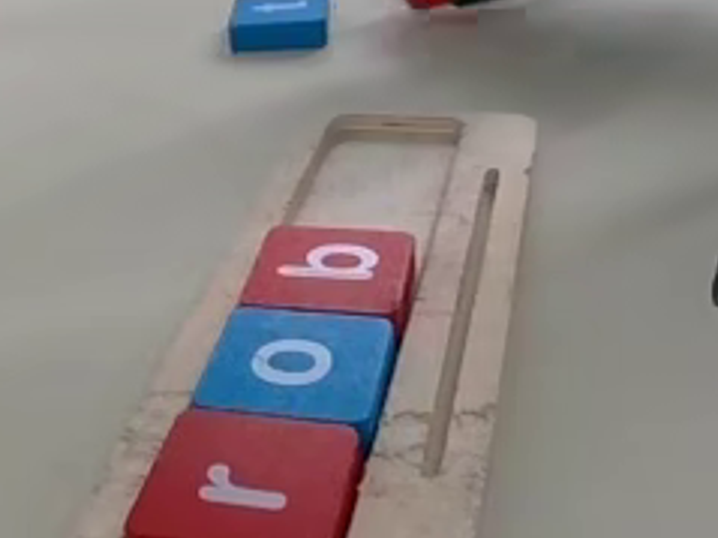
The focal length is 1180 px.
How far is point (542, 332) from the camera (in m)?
0.217
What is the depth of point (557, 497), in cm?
17.9
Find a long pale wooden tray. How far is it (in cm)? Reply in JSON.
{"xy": [440, 178], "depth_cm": 26.5}
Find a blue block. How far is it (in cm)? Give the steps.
Position in the image: (280, 365)
Edges: (217, 344), (386, 387)
Size in pixels = sqrt((386 - 217)**2 + (387 - 344)**2) = 174 px
Physical size ~ 3.1 cm
Depth = focal length * physical size / size in pixels = 1180 * 3.1 / 174 = 21.0 cm
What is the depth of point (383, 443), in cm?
18.4
